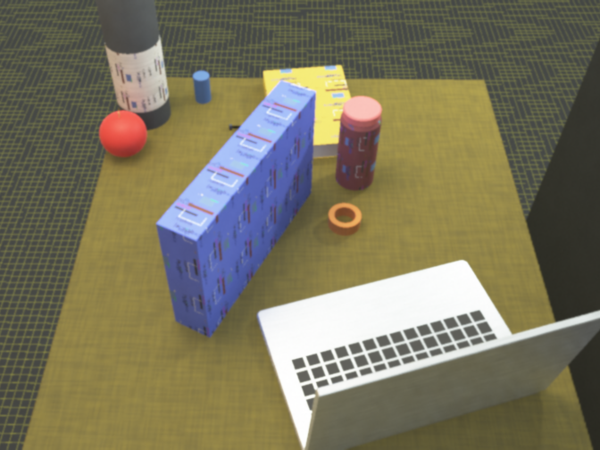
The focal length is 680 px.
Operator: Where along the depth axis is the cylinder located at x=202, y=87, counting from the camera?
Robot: 1187mm
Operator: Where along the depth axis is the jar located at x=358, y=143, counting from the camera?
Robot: 997mm
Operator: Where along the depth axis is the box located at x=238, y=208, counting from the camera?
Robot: 822mm
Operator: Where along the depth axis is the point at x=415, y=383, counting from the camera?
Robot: 679mm
